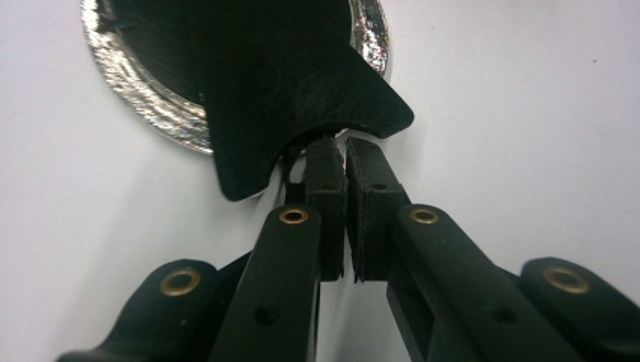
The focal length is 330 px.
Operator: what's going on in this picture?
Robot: a black gripper is reaching over a white surface by a flat black piece with a curved notch, which overlaps a round thing with a shiny silver rim.
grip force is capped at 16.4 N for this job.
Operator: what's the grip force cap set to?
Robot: 16.4 N
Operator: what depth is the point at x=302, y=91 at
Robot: Maybe 11.2 centimetres.
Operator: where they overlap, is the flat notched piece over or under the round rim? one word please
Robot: over
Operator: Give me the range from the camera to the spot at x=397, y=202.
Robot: The spot at x=397, y=202 sits about 8.0 centimetres away.
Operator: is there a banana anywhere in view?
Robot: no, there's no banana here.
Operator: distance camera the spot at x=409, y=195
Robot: About 11.6 centimetres.
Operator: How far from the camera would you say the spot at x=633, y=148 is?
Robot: I'd estimate 12.5 centimetres.
